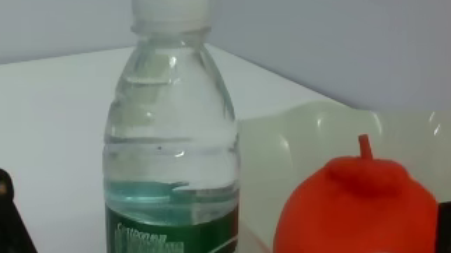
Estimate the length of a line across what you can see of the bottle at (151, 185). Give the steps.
Actual size ≈ 5.7 cm
Edge pixels: (104, 185), (238, 185)
Apparent size = 238 - 104 = 134 px
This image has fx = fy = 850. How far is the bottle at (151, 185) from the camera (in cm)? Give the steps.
Distance from the camera = focal length * actual size / apparent size = 850 * 5.7 / 134 = 36.2 cm
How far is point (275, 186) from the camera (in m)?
0.522
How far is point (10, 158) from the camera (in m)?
0.638
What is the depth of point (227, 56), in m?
0.899
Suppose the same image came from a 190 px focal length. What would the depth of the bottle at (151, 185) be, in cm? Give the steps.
Distance from the camera = focal length * actual size / apparent size = 190 * 5.7 / 134 = 8.1 cm
